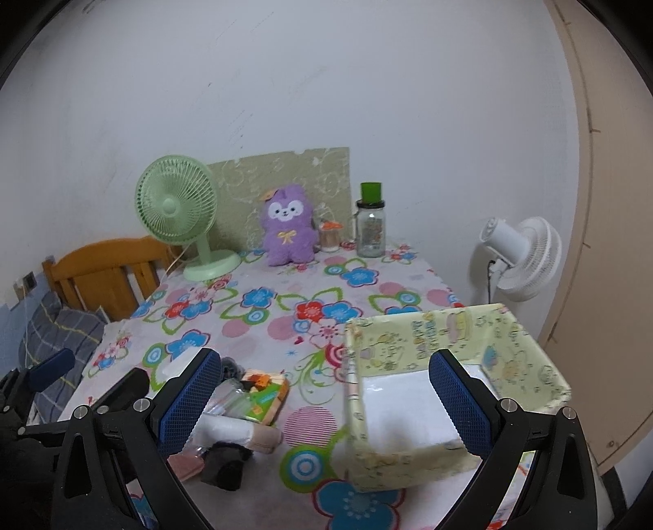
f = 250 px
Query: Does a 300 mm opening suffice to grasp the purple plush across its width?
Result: yep
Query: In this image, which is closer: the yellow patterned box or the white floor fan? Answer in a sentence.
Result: The nearer one is the yellow patterned box.
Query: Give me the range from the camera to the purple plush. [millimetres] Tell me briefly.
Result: Estimated at 604 mm.
